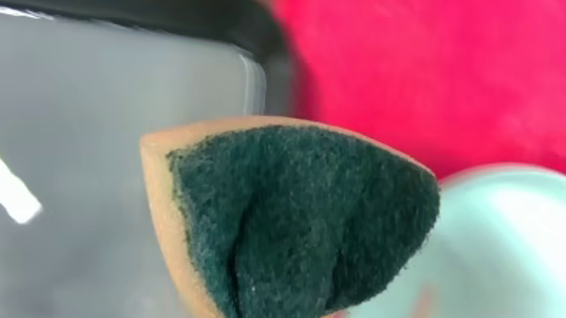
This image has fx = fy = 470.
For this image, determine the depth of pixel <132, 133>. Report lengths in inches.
Close to 8.2 inches.
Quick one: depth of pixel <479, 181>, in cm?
Close to 24.2 centimetres.
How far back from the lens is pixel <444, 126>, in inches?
Pixel <444, 126> sits about 9.5 inches away.
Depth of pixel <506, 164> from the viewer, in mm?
248 millimetres.
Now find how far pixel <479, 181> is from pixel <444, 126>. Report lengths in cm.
roughly 3.4 centimetres
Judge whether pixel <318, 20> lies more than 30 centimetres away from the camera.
no
